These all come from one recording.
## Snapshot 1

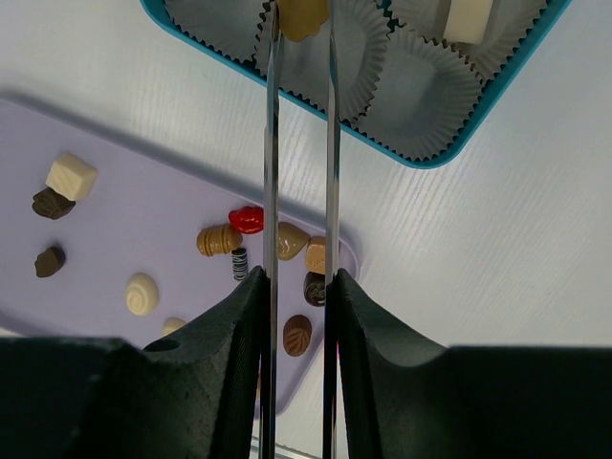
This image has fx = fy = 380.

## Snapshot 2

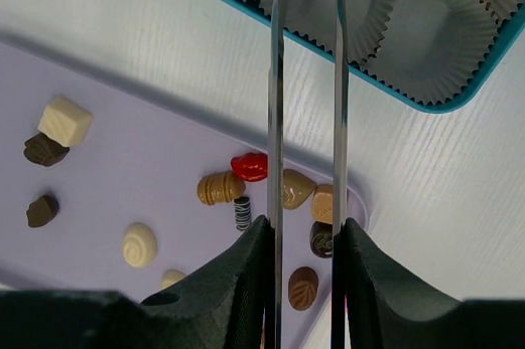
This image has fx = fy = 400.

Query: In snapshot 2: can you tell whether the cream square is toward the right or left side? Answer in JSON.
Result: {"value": "left"}
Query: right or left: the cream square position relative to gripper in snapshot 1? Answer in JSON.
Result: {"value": "left"}
